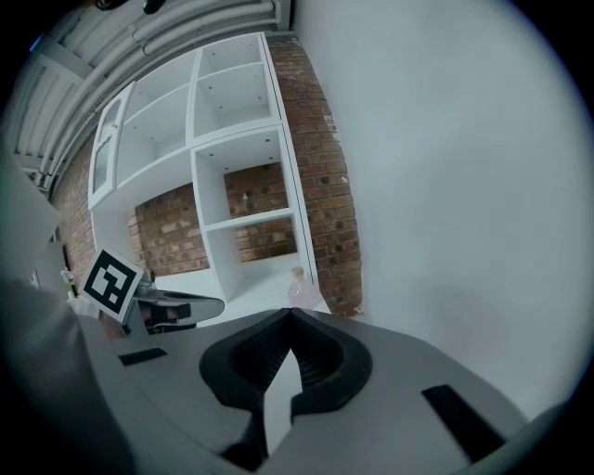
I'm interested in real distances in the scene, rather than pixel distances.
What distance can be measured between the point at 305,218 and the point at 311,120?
0.638 meters

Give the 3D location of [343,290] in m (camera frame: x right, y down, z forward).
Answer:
(0.269, 0.305, 0.749)

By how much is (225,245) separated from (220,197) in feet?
0.623

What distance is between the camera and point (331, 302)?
755 mm

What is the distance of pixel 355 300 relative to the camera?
76.2 cm

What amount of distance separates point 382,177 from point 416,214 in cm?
18.4

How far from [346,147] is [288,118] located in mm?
349

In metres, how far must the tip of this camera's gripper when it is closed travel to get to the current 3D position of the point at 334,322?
0.042

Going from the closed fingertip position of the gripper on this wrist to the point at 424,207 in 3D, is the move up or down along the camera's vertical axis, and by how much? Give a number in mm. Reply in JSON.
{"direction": "up", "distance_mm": 135}

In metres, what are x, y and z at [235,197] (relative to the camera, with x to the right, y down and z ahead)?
(-0.301, -0.198, 0.641)

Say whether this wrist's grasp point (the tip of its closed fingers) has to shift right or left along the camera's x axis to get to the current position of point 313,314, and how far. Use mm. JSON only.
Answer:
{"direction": "right", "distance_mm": 19}

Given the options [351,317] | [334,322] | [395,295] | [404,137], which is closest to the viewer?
[334,322]

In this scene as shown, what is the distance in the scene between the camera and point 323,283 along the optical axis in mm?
736

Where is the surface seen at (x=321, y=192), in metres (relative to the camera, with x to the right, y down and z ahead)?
(0.125, -0.226, 0.677)

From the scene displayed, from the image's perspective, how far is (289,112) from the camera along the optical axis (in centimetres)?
61.3

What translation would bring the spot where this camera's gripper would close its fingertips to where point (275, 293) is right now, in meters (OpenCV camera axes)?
(-0.061, 0.126, 0.318)

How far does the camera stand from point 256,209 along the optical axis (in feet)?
2.153

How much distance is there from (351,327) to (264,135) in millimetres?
472

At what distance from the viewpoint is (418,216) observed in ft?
1.076

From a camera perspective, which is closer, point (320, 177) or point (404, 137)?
point (404, 137)

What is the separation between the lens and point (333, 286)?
29.18 inches

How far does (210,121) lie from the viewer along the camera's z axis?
0.427 meters

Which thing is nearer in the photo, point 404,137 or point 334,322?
point 334,322

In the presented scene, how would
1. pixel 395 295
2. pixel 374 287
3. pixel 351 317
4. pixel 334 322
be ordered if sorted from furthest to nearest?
pixel 351 317, pixel 374 287, pixel 395 295, pixel 334 322

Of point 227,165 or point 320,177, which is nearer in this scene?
point 227,165

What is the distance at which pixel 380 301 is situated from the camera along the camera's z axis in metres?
0.576

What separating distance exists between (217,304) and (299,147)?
736 millimetres
